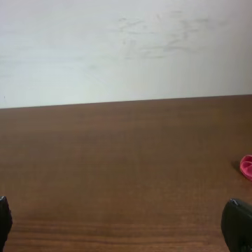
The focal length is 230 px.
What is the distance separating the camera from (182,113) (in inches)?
21.61

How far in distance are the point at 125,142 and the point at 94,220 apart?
0.185m

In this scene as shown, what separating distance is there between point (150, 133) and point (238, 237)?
0.393 meters

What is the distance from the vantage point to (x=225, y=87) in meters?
0.614

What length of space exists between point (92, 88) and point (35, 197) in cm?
35.2

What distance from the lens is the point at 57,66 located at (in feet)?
1.920

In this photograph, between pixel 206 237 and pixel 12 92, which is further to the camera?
pixel 12 92

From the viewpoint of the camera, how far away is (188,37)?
55.5 cm

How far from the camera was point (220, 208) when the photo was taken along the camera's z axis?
0.305 meters

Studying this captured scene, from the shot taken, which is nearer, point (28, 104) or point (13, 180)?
point (13, 180)

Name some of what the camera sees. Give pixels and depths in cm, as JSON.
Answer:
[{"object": "white wall", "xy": [103, 49], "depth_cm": 56.6}]

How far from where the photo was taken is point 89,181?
1.186ft

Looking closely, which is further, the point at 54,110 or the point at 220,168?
the point at 54,110

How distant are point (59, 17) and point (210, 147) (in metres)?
0.446

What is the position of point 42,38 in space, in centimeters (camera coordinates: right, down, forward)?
(-20.8, -21.7, 55.3)

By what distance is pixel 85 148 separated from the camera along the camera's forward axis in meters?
0.444

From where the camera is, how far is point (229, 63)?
0.586 m

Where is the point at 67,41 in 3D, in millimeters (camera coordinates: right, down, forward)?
(-145, -210, 556)
